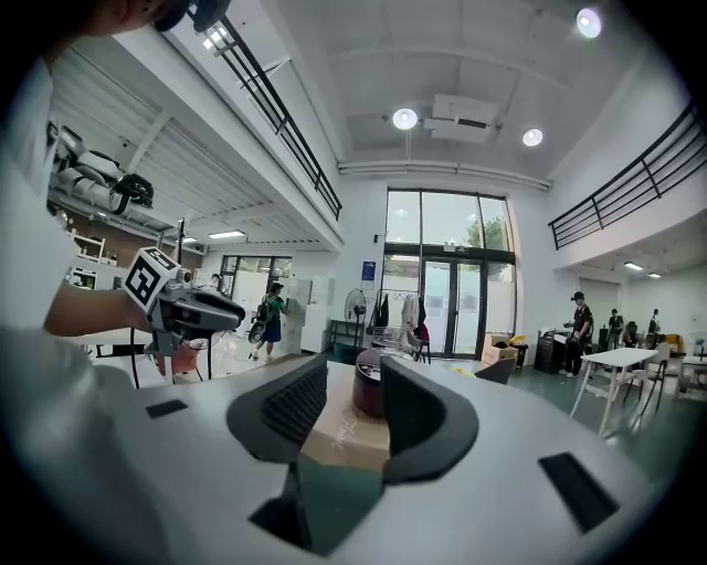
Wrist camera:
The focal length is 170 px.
Prompt: what depth is point column 387, row 275 at
Use m. A rough figure will do.
Response: around 4.0 m

Prompt: How far is point column 234, row 343 beyond point column 497, row 351 as seen from the camera (m)? A rough figure will do.
Response: around 0.8 m

Prompt: Point column 458, row 308 and point column 398, row 160: distance (m)? A rough figure will do.
Response: around 4.0 m

Prompt: What depth would a depth sensor at the camera report for point column 398, row 160 (m)? A rough figure will do.
Response: around 3.7 m

